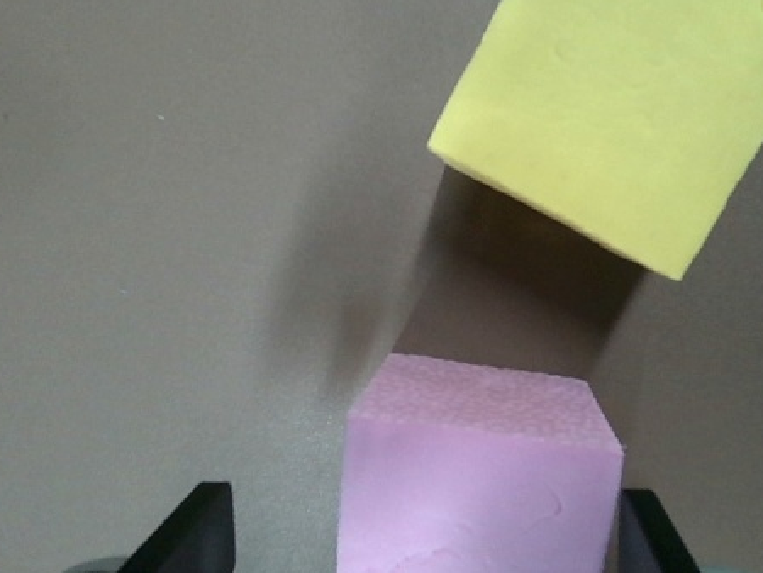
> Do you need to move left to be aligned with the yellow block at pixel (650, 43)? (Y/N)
N.
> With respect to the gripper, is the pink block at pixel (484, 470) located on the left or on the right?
right
